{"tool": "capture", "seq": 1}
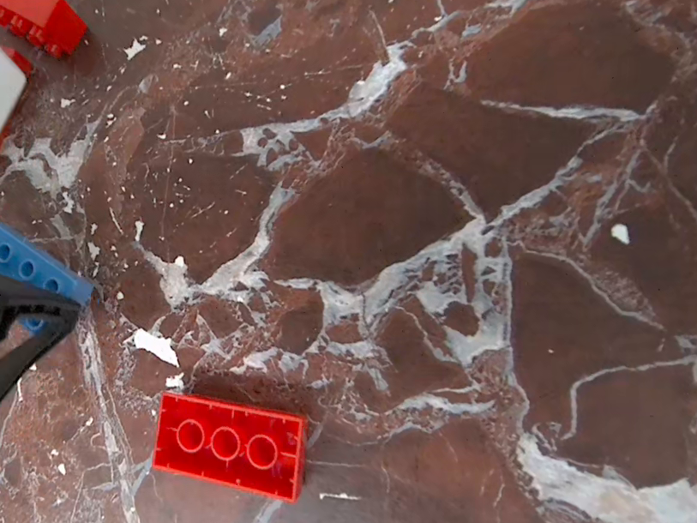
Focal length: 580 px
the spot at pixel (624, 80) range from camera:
28.9 centimetres.
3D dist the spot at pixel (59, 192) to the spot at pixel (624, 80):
26.9 centimetres.
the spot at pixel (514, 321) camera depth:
27.5 centimetres.
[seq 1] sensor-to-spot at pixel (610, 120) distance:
28.7 centimetres.
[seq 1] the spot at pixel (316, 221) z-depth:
28.7 centimetres.
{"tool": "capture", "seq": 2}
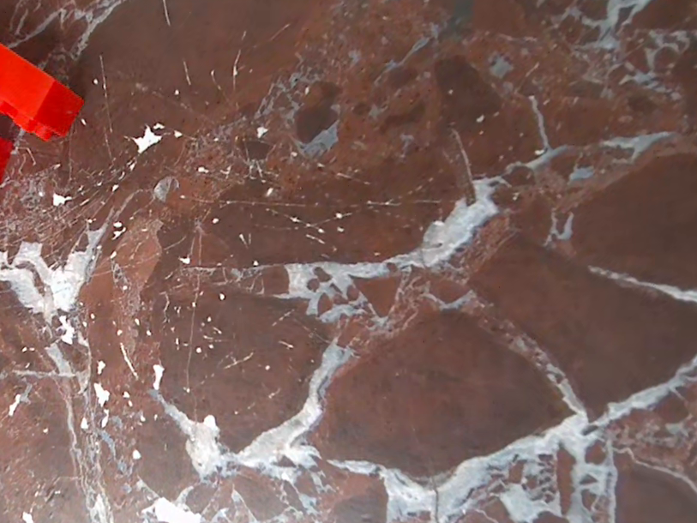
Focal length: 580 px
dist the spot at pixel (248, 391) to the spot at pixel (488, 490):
9.4 centimetres.
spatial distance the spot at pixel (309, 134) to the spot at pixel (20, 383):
17.0 centimetres.
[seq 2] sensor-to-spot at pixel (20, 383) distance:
24.3 centimetres.
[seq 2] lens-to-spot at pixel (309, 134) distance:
25.2 centimetres.
